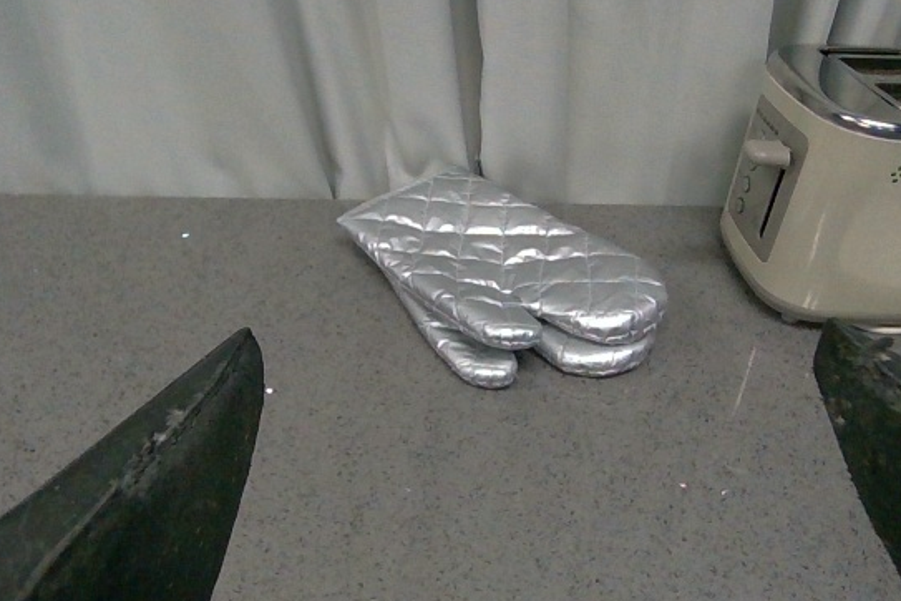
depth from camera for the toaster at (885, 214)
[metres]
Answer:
0.464 metres
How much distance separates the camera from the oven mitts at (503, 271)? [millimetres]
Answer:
545 millimetres
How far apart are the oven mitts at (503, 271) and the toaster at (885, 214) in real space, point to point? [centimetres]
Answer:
28.1 centimetres
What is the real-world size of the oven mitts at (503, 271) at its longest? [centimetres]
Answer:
28.2 centimetres
